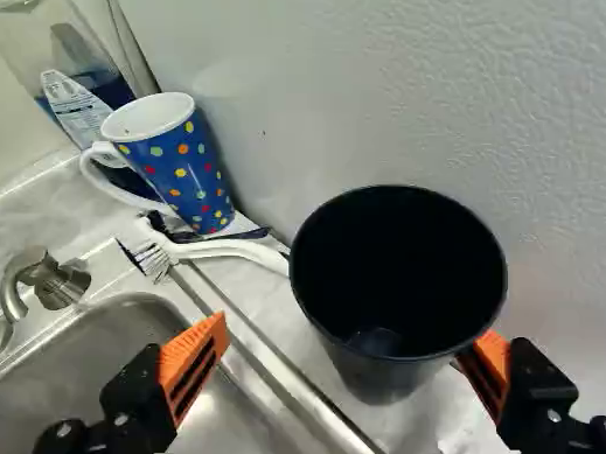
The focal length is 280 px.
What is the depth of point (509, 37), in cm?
8.7
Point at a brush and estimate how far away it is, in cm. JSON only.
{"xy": [153, 253], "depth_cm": 30.1}
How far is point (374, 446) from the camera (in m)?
0.216
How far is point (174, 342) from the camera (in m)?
0.141
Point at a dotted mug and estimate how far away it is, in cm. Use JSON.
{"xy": [155, 134], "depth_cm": 24.6}
